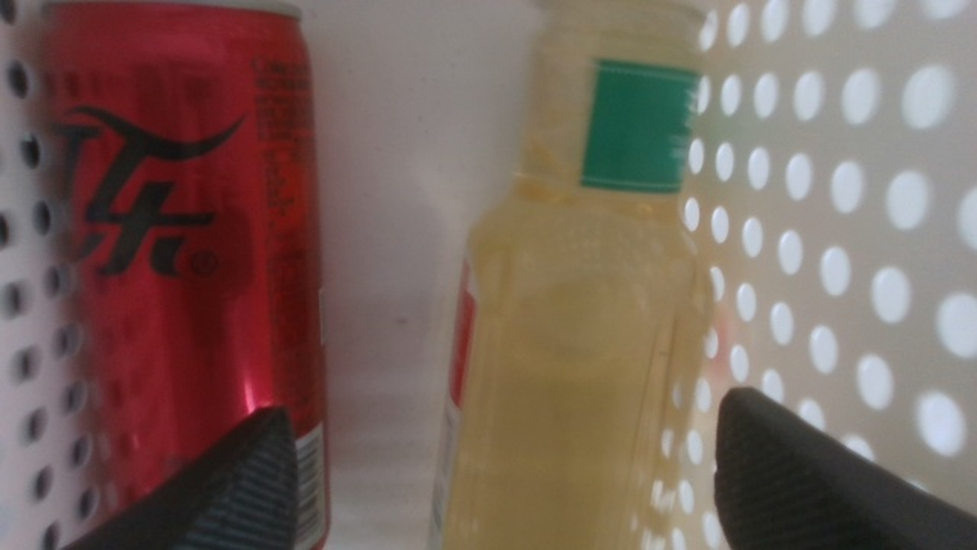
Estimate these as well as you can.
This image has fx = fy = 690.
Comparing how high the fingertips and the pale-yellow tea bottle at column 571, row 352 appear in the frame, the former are lower.
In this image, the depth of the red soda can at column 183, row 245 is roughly 146 millimeters.
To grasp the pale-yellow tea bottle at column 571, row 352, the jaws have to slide right.
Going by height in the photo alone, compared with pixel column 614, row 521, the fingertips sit higher.
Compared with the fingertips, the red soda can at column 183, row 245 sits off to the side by 68 millimeters left.
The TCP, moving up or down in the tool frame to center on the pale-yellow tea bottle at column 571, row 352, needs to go 2 millimeters up.
